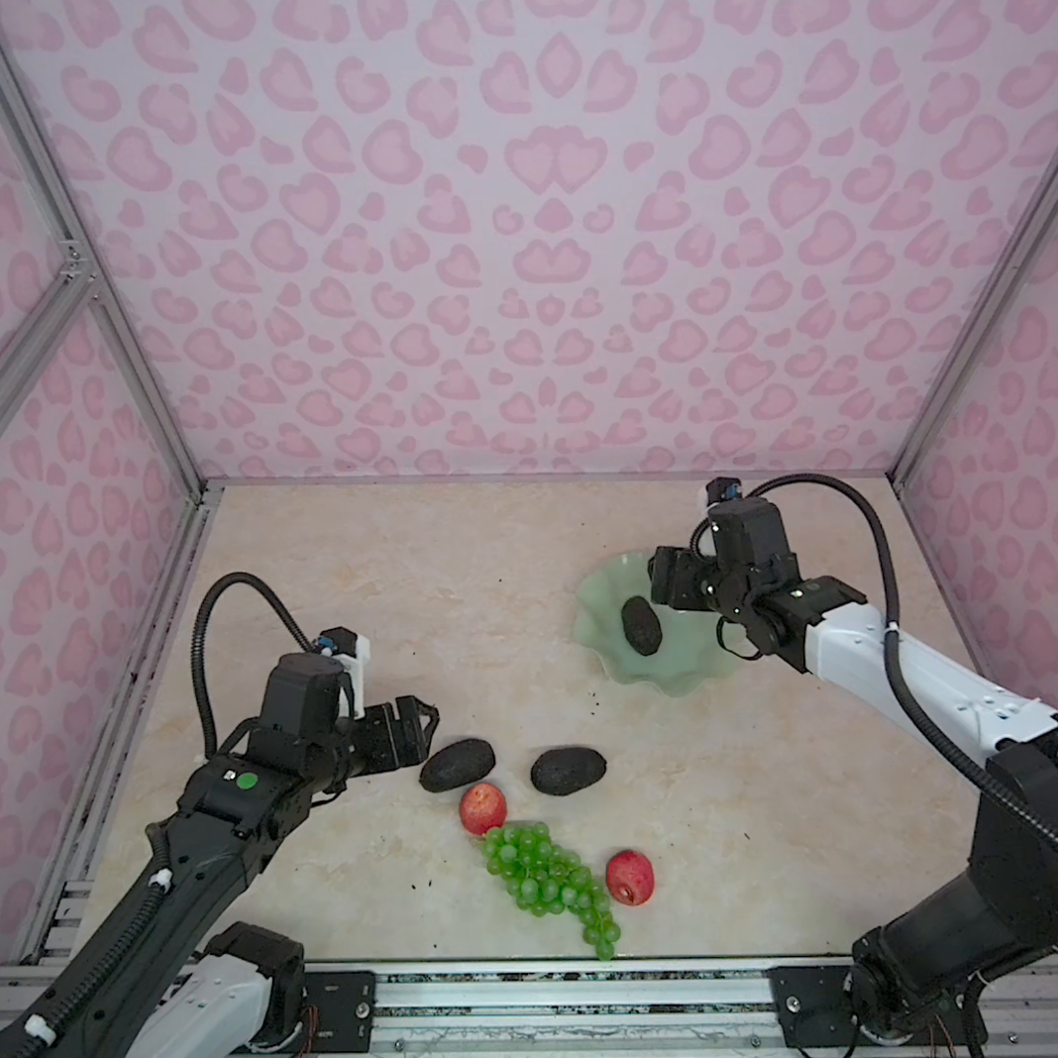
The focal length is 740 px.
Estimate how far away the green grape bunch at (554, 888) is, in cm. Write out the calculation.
Endpoints: (497, 827), (612, 950)
True span ≈ 17.2 cm
Span in the image = sqrt((612 - 497)^2 + (950 - 827)^2) = 168 px
Distance from the camera = focal length * true span / span in the image = 740 * 17.2 / 168 = 75.8 cm
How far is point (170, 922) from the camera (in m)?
0.48
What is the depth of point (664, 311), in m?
1.04
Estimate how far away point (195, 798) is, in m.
0.55
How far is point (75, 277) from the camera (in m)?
0.92
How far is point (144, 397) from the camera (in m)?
1.11
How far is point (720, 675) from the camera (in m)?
0.96
